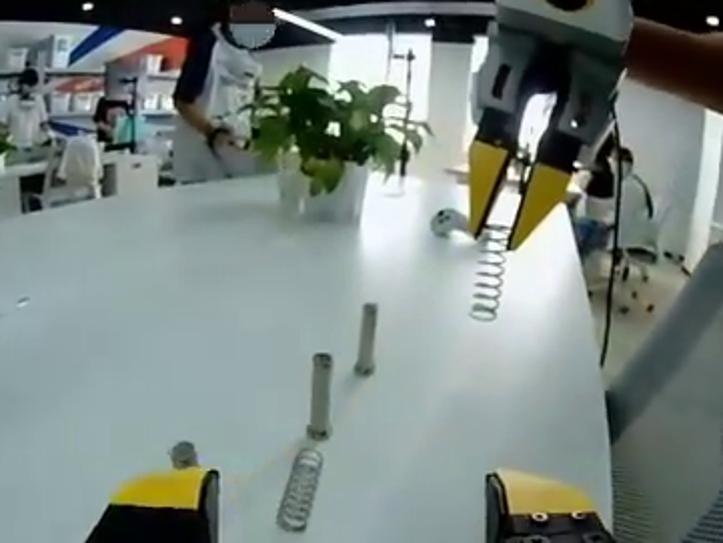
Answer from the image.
1. Range to pixel (13, 319)?
around 33.8 cm
2. Range to pixel (245, 437)?
around 24.7 cm
3. Range to pixel (433, 387)?
around 32.3 cm
4. Range to pixel (279, 389)?
around 30.4 cm
5. Range to pixel (589, 395)?
around 31.7 cm
6. Range to pixel (305, 373)?
around 32.9 cm
7. What distance separates pixel (245, 437) from pixel (433, 387)?
around 15.2 cm
